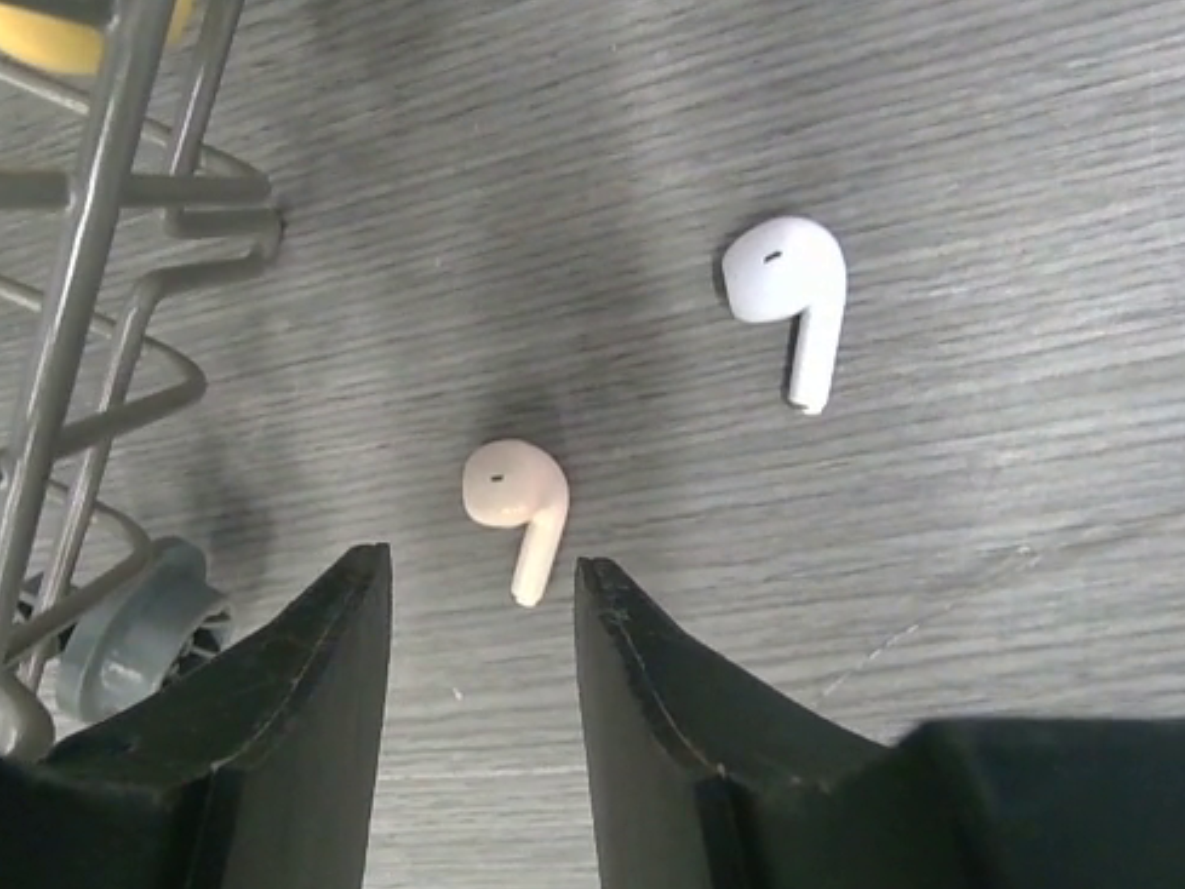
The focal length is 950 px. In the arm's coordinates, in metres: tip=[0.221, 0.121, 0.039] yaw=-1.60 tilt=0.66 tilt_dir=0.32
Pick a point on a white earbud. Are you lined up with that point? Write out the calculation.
White earbud: at (786, 270)
Going straight down, the gripper lands at: (511, 539)
Gap right in the picture ≈ 0.043 m
Gap up in the picture ≈ 0.048 m
Picture right, in the arm's axes = (cos(yaw), sin(yaw)) = (cos(-1.60), sin(-1.60)) = (-0.029, -1.000)
Picture up, in the arm's axes = (-sin(yaw), cos(yaw)) = (1.000, -0.029)
Move = gap right · picture right + gap up · picture up = 0.043 · (-0.029, -1.000) + 0.048 · (1.000, -0.029) = (0.047, -0.044) m
Goal = tip + move = (0.221, 0.121) + (0.047, -0.044) = (0.268, 0.077) m
Length of the move = √(0.047² + (-0.044)²) = 0.064 m
Lined up (within 0.02 m)? 0.064 ≥ 0.02, so no
